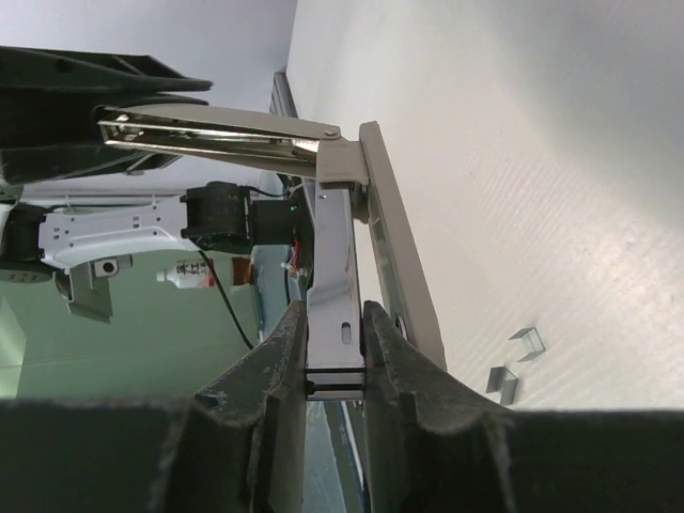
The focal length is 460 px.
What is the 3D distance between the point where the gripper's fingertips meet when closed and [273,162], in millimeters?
114

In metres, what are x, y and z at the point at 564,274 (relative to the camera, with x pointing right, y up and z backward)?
(0.100, -0.008, -0.206)

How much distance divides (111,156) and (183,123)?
0.07 meters

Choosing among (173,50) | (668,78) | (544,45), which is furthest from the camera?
(173,50)

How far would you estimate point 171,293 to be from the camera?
1761 mm

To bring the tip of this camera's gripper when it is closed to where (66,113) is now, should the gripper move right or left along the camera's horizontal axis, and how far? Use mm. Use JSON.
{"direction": "left", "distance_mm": 159}

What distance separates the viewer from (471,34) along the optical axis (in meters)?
0.27

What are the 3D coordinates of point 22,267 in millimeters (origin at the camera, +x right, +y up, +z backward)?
(-397, -14, -567)

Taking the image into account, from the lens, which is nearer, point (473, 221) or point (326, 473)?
point (473, 221)

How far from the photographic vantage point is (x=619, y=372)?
18.1cm

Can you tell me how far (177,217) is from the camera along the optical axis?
58.1 centimetres

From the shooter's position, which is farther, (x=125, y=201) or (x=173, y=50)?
(x=125, y=201)

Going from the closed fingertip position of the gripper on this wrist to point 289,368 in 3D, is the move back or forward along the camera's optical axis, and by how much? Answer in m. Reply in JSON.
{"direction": "back", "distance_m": 0.059}

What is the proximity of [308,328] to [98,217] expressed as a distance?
0.56m

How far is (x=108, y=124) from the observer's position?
26.8 centimetres

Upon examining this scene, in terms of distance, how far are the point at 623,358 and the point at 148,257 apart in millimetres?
1099

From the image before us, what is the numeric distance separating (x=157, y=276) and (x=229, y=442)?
118.9cm

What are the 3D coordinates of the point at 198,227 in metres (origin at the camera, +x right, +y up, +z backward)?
(-0.180, 0.037, -0.576)

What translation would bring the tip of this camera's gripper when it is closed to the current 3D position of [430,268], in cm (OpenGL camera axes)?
(6.3, 0.9, -17.2)

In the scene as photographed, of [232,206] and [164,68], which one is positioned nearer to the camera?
[164,68]

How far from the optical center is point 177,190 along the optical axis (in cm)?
92.8

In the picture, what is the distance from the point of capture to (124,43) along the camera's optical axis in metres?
0.70

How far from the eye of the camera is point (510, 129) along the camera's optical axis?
23.8cm

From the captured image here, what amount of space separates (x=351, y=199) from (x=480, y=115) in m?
0.13

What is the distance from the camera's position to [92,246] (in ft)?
1.88

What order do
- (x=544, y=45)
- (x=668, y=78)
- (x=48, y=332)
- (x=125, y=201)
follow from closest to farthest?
(x=668, y=78)
(x=544, y=45)
(x=125, y=201)
(x=48, y=332)
